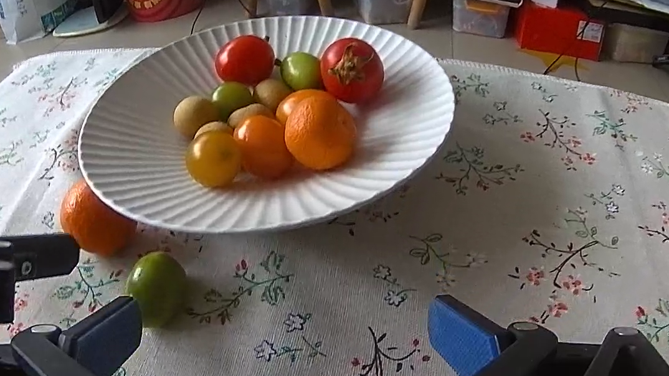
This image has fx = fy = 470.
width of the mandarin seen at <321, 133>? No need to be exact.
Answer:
3 cm
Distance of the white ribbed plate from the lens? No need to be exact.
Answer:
25 cm
